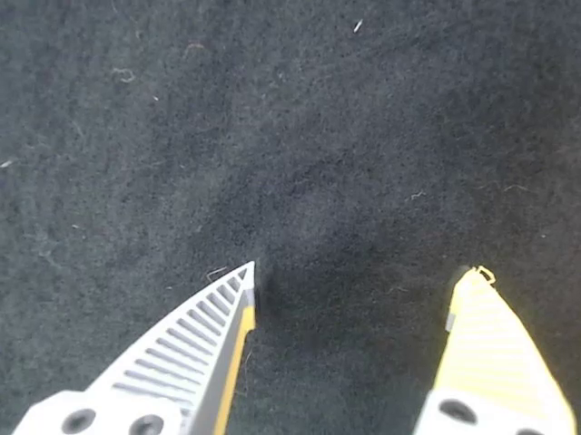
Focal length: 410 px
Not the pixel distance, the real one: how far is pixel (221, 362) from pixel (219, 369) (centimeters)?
They're about 0.2 centimeters apart.
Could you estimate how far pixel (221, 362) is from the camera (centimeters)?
Maybe 9.1 centimeters.
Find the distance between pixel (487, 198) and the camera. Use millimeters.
Looks like 125 millimeters.
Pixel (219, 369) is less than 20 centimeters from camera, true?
yes
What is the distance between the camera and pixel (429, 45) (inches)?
4.7 inches from the camera.
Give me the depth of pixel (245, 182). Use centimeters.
12.4 centimeters.
